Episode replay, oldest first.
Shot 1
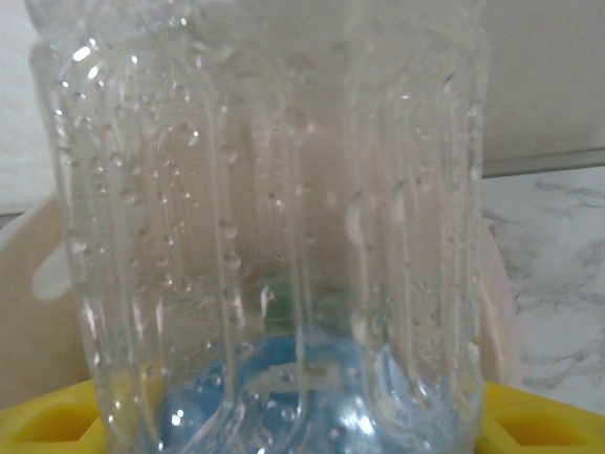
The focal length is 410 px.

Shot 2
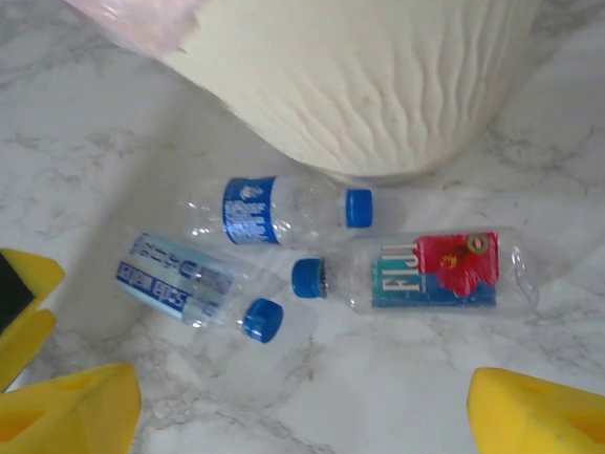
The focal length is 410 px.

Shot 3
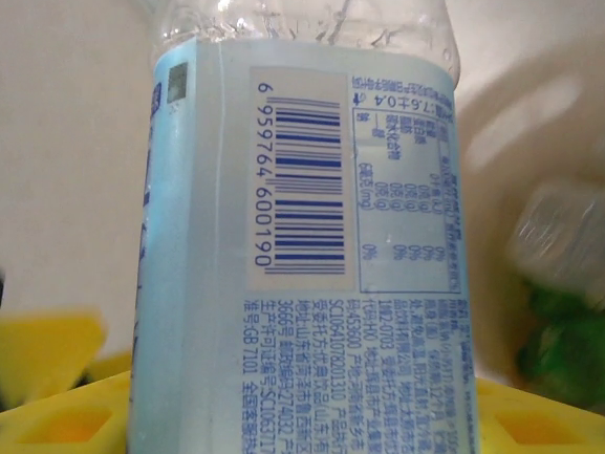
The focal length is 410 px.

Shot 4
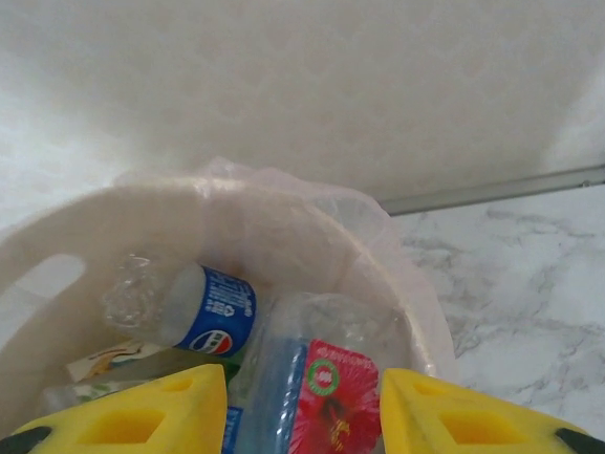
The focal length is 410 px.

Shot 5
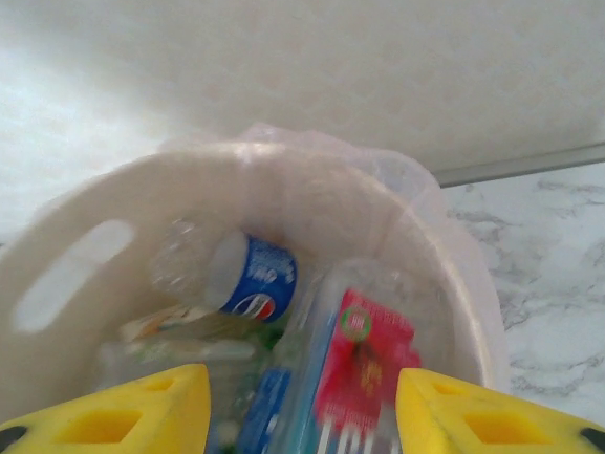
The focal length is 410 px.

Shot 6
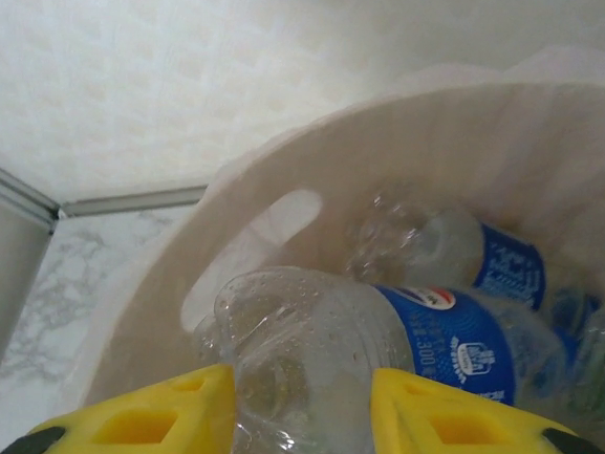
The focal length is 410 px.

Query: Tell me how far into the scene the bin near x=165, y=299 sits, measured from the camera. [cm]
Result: approx. 17.1 centimeters
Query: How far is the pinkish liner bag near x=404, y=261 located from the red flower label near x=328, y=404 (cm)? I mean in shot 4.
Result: approx. 7.0 centimeters
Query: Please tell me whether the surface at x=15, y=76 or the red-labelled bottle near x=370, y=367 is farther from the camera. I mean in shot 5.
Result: the surface at x=15, y=76
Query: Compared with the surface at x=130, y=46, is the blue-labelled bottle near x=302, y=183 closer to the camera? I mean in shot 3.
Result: yes
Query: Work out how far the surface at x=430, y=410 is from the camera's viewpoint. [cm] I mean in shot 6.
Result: approx. 7.0 centimeters
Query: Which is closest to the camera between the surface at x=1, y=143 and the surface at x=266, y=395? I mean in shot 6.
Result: the surface at x=266, y=395
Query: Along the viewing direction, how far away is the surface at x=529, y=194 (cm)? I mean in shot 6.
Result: approx. 18.6 centimeters
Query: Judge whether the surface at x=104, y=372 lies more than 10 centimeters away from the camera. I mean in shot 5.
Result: yes
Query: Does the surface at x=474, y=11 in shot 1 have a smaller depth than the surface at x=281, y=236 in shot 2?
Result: no
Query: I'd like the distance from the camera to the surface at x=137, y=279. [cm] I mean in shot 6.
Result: approx. 16.1 centimeters
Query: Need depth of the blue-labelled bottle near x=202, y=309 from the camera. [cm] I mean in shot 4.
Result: approx. 25.6 centimeters
